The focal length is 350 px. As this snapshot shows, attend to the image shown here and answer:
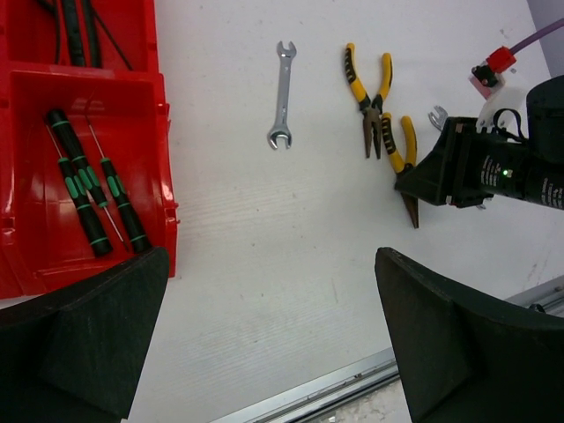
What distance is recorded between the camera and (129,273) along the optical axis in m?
0.113

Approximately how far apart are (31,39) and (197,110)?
0.525 ft

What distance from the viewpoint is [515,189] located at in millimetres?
332

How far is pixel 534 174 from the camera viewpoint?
0.315 m

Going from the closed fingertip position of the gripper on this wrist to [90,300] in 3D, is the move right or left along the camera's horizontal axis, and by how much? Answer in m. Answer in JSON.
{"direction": "left", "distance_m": 0.046}

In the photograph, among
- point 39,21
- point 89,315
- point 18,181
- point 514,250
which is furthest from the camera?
point 514,250

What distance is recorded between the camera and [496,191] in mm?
353

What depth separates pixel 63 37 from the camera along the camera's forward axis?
0.316 m

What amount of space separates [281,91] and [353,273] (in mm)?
244

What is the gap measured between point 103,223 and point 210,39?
0.248 metres

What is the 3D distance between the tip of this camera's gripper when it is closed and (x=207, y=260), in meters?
0.229

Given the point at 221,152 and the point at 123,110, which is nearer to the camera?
the point at 123,110

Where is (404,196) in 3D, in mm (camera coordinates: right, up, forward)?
(163, 26, 465)

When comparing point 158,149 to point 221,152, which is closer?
point 158,149

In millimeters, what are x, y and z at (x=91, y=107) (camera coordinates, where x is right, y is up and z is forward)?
(-179, 101, 317)

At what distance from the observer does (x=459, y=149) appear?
36.9 cm

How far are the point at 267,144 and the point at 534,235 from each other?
1.536 feet

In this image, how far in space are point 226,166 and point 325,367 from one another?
255mm

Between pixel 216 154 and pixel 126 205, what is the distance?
0.112 metres

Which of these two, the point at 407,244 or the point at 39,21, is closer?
the point at 39,21

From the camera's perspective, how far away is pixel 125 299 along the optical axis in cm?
11.0

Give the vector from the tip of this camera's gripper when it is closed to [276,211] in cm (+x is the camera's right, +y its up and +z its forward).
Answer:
(-0.3, 2.2, 25.2)

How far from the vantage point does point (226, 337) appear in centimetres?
35.7

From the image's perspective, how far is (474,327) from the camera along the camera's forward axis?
7.2 cm

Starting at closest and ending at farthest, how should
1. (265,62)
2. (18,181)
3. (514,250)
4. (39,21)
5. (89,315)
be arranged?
(89,315) → (18,181) → (39,21) → (265,62) → (514,250)

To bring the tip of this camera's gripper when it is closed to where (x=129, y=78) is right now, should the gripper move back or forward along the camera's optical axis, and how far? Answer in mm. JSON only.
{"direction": "forward", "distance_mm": 134}

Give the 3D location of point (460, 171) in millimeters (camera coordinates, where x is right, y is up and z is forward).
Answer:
(189, 48, 367)
